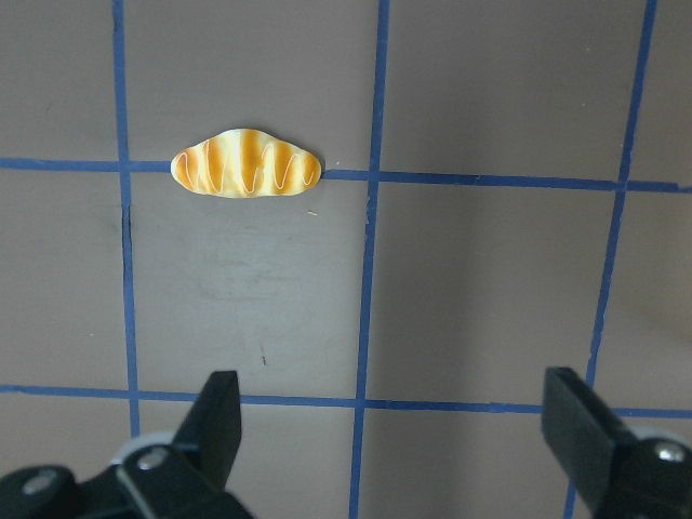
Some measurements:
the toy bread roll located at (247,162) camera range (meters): 0.44
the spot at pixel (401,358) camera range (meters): 0.52
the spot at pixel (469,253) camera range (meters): 0.49
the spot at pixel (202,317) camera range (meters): 0.51
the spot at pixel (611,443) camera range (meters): 0.11
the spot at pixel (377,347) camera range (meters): 0.52
